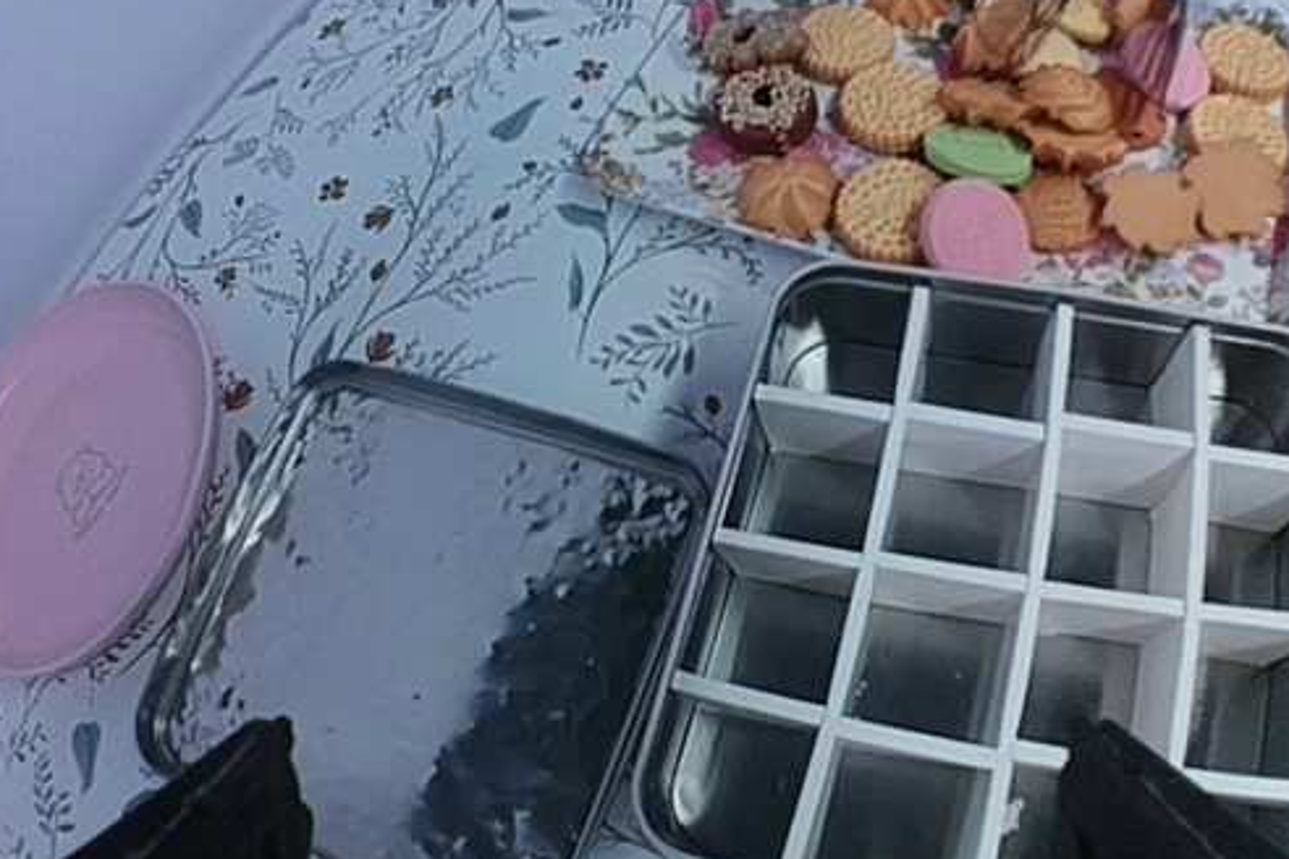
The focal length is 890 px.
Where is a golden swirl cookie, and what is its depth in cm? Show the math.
Position in the image: (889, 106)
Edges: (842, 108), (941, 108)
Span in pixels = 941 − 842 = 99 px
Real span ≈ 4.2 cm
Distance from the camera = focal length × real span / span in pixels = 890 × 4.2 / 99 = 37.8 cm
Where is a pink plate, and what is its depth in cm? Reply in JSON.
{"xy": [74, 462], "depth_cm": 36.1}
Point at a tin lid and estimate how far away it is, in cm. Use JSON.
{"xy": [436, 577], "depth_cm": 30.2}
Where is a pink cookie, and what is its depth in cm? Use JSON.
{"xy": [973, 218], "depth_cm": 31.3}
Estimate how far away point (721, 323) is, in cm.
33.8
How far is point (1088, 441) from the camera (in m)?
0.240
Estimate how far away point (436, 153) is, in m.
0.421
